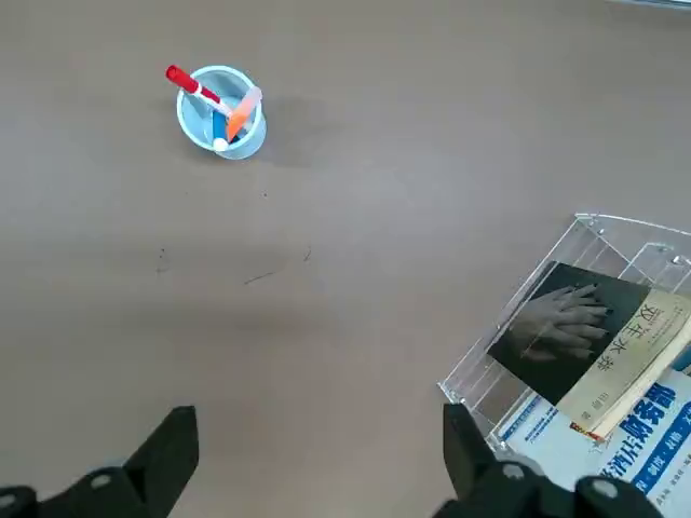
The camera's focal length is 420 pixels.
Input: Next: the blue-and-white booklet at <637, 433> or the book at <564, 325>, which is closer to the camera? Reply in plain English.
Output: The nearer one is the blue-and-white booklet.
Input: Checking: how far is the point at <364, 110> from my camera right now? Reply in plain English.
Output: Somewhere near 55.5 cm.
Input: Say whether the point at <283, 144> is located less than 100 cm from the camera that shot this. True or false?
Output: True.
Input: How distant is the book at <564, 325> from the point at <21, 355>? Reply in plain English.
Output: About 70.5 cm, straight-line.
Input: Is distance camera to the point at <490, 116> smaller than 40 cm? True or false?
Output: False.
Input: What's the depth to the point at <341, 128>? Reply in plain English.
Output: It's roughly 55.5 cm from the lens.
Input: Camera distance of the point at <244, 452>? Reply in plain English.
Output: Its depth is about 59.1 cm.
